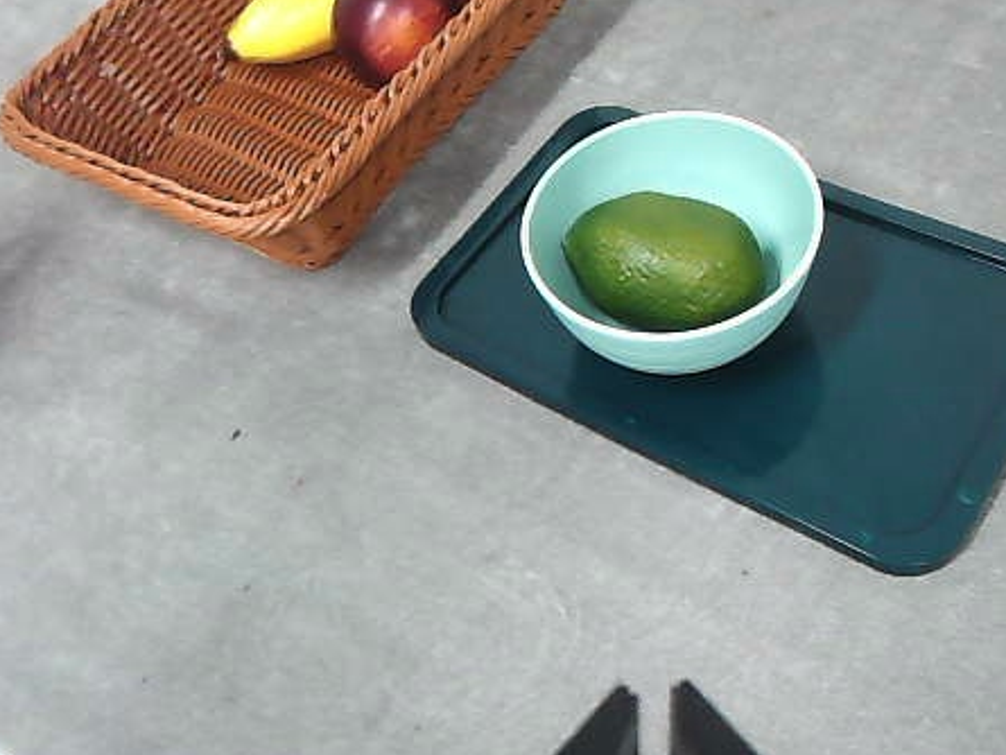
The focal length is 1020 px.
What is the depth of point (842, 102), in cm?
51.0
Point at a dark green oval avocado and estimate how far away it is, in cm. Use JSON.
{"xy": [663, 258], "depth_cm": 40.4}
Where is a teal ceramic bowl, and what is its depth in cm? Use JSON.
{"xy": [778, 172], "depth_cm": 41.9}
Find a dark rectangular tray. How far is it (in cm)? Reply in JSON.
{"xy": [939, 396], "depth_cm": 41.4}
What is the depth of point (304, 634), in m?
0.398
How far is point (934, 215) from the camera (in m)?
0.466
